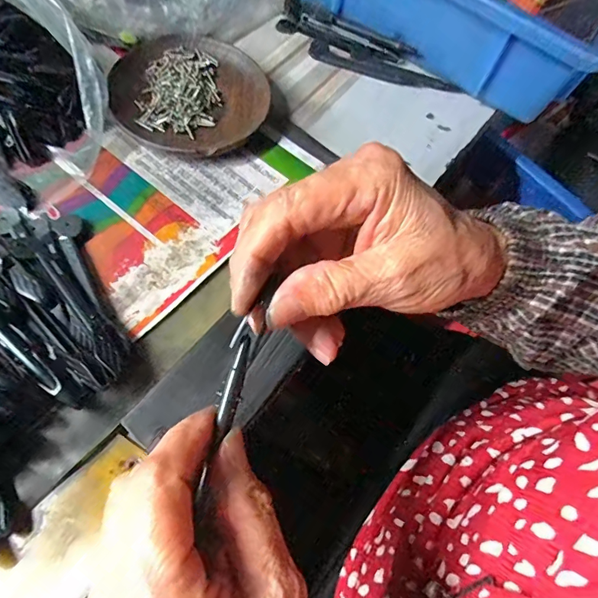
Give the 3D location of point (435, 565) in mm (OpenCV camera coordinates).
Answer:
(81, 160, 255)

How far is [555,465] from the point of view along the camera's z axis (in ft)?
0.725

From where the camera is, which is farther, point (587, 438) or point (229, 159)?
point (229, 159)

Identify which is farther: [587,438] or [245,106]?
[245,106]

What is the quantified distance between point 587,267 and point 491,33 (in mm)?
225

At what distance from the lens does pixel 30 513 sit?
0.199 meters

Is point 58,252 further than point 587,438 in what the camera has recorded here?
Yes

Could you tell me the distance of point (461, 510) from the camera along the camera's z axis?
27.7 cm

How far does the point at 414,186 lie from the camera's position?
6.64 inches

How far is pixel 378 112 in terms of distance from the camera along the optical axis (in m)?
0.364

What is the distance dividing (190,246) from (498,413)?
0.270 m

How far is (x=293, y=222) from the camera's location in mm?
159

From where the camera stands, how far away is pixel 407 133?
1.184ft

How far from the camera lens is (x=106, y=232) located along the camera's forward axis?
274 mm

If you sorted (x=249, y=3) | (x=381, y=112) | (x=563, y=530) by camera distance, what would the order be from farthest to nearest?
(x=249, y=3), (x=381, y=112), (x=563, y=530)

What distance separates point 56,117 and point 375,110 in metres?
0.242

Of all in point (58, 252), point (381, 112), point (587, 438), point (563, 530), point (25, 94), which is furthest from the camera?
point (381, 112)

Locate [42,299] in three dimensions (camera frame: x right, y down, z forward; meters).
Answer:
(-0.140, 0.000, 0.234)

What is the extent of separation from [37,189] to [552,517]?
349 millimetres

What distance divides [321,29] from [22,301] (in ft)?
1.114

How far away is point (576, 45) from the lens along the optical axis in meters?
0.312

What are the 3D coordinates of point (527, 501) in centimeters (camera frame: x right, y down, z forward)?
(11.7, 10.4, 22.0)

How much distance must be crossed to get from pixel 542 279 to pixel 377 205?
105 millimetres
